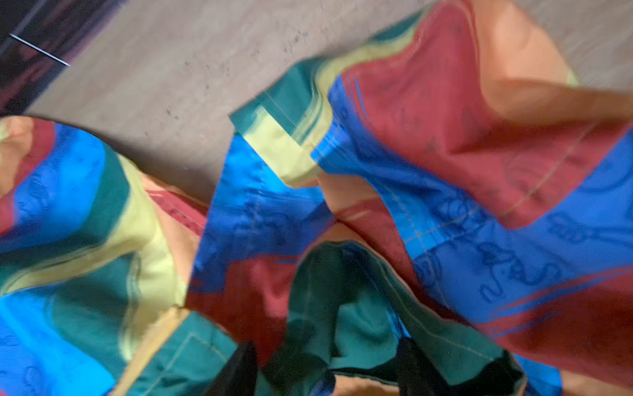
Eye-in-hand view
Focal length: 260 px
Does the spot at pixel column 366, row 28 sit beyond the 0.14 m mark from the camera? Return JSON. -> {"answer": true}
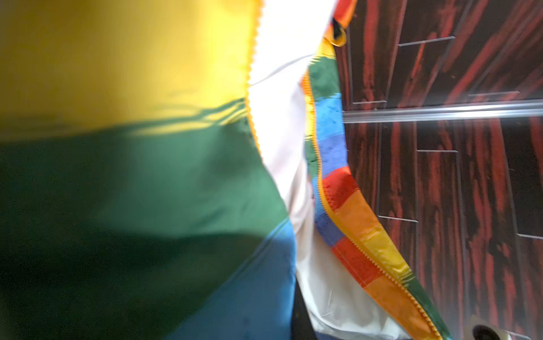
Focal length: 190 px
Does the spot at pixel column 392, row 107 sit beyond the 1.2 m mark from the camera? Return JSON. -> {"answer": false}
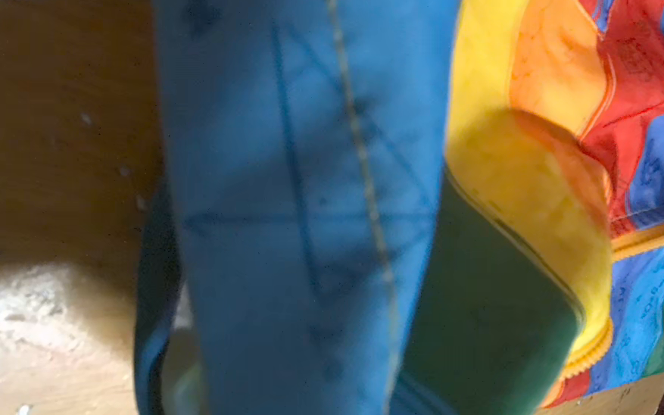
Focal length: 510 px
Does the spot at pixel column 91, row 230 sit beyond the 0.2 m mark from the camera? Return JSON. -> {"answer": false}
